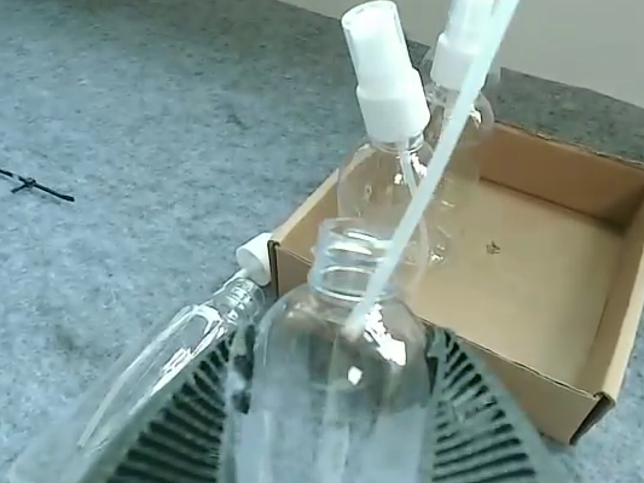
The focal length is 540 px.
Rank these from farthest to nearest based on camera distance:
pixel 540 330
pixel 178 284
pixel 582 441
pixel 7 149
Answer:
pixel 7 149 → pixel 178 284 → pixel 540 330 → pixel 582 441

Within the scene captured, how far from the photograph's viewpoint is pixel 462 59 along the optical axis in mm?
211

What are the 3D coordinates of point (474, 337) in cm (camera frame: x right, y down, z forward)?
(7.2, 4.6, 25.5)

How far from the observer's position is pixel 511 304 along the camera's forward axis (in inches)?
10.57

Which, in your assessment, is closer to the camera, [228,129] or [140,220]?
[140,220]

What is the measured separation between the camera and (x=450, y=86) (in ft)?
0.718

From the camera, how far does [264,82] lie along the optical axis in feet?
1.401

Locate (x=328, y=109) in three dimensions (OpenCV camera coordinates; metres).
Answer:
(0.005, -0.098, 0.401)

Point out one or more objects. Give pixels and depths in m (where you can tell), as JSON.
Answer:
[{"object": "clear bottle", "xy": [328, 430]}, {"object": "grey carpet", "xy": [105, 104], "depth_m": 0.403}]

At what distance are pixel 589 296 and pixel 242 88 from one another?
0.287m

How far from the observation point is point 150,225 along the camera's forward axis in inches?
12.27

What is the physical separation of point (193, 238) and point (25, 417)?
11.5cm

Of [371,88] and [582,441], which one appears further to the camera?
[582,441]

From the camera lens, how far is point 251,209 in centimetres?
32.1

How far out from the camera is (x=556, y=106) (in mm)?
405

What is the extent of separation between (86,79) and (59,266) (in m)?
0.198

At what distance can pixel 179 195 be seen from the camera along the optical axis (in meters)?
0.330

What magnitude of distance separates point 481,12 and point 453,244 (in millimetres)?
133
